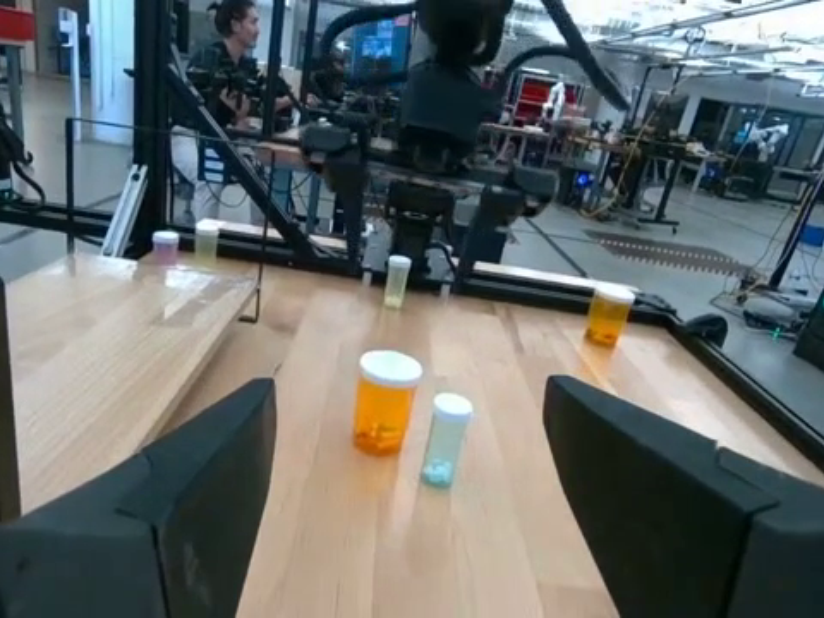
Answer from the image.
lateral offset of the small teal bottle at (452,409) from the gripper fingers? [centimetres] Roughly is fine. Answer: 4 cm right, more or less.
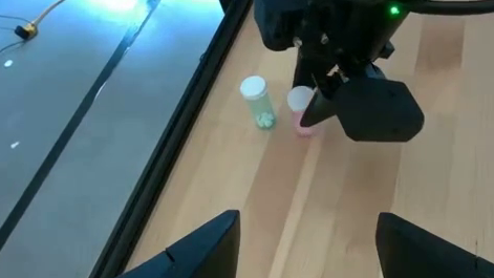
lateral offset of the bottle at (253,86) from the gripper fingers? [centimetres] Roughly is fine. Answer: 4 cm left, more or less.
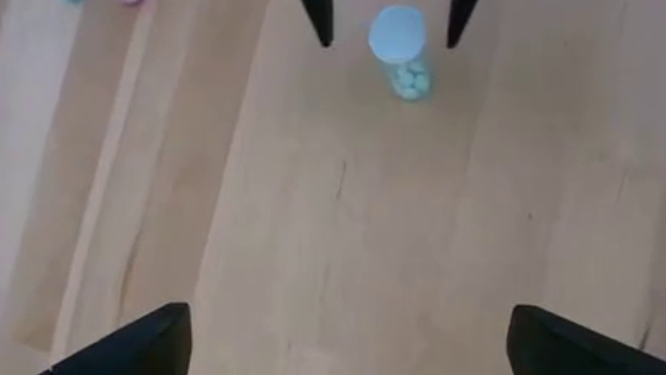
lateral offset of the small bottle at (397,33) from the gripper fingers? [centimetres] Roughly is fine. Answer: 4 cm right, more or less.
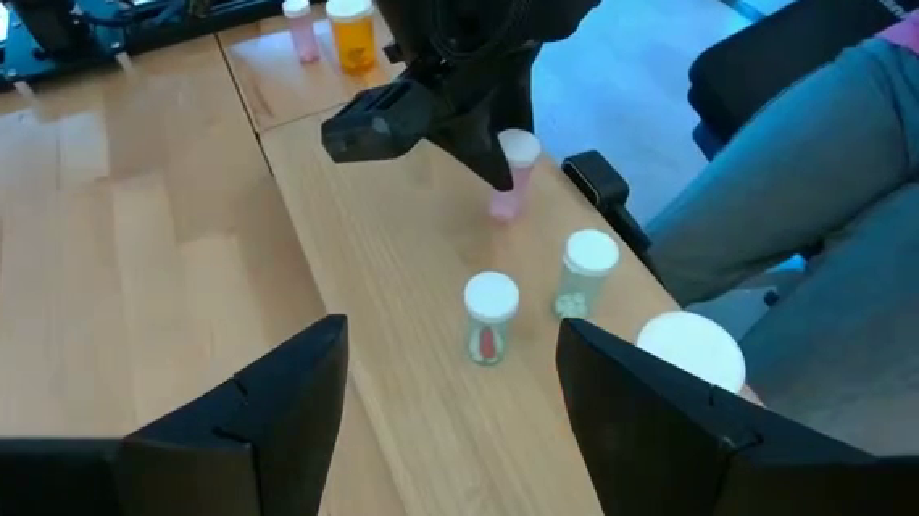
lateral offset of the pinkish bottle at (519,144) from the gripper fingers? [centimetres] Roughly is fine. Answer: 6 cm right, more or less.
